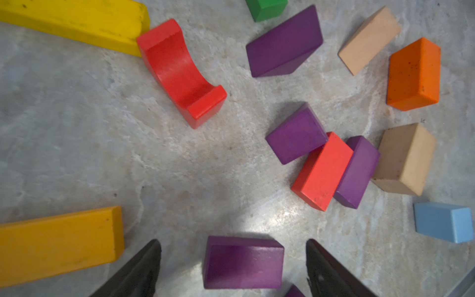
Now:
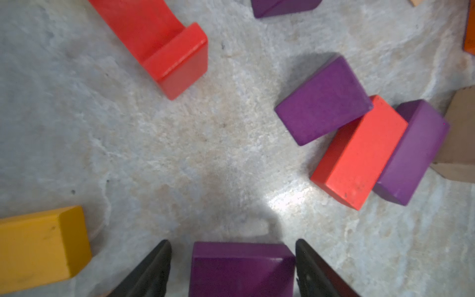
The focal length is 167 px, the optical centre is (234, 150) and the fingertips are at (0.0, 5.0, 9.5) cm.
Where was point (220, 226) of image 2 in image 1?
[225, 224]
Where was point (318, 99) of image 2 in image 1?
[294, 133]
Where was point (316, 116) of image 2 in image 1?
[293, 144]
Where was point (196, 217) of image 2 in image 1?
[208, 217]
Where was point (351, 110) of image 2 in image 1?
[315, 141]
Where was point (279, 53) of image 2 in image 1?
[268, 100]
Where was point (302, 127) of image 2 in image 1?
[285, 151]
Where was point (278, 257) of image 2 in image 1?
[270, 249]
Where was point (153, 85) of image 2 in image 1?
[181, 118]
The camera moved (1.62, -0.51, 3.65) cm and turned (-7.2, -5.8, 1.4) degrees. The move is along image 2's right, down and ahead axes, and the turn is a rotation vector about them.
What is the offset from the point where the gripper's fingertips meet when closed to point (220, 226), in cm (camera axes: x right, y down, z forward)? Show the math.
In image 1: (225, 224)
Lens distortion: small
With the camera's turn undone = (225, 224) rotated by (7.2, 5.8, -1.4) degrees = (243, 200)
Shift in y = 200 - 226 = -26 px
Pixels from centre = 200 - 150 = 50 px
Depth = (focal length × move down - pixels from centre × move ahead) / shift = (167 × (-0.51) - 50 × 3.65) / (-26) = (-85.17 - 182.5) / (-26) = -267.67 / (-26) = 10.3 cm
Right of the camera ≈ -0.9 cm
Down from the camera ≈ 4.4 cm
Offset = (right, down, depth) - fingertips = (-0.9, 4.4, 10.3) - (0.0, 5.0, 9.5) = (-0.9, -0.6, 0.8) cm
Between the fingers? maybe
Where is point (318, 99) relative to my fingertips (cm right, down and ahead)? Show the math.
In image 1: (294, 133)
Lens distortion: small
With the camera's turn undone = (294, 133) rotated by (7.2, 5.8, -1.4) degrees = (315, 108)
Shift in y = 108 - 99 = 9 px, too small to triangulate
Estimated depth ≈ 8.9 cm
Right of the camera = (x - centre x) × depth / focal length = (318 - 234) × 8.9 / 167 = 4.5 cm
Down from the camera = (y - centre y) × depth / focal length = (99 - 150) × 8.9 / 167 = -2.7 cm
Offset = (right, down, depth) - fingertips = (4.5, -2.7, 8.9) - (0.0, 5.0, 9.5) = (4.5, -7.7, -0.6) cm
Between the fingers? no
